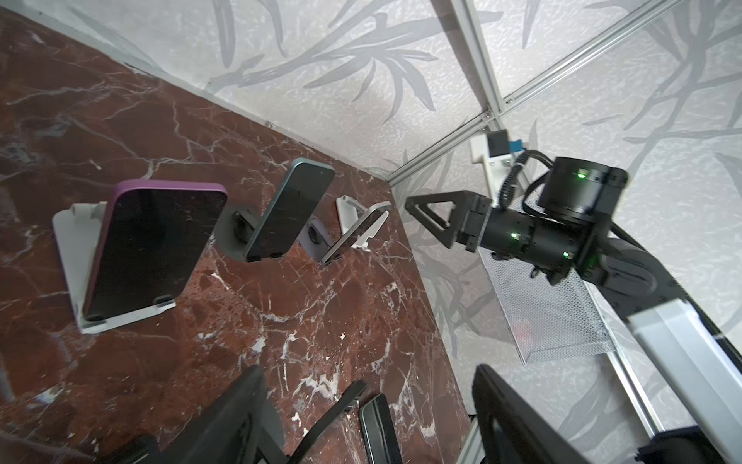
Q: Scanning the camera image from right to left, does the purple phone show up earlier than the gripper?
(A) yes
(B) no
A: (B) no
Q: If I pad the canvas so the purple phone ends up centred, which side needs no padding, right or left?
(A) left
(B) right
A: (B) right
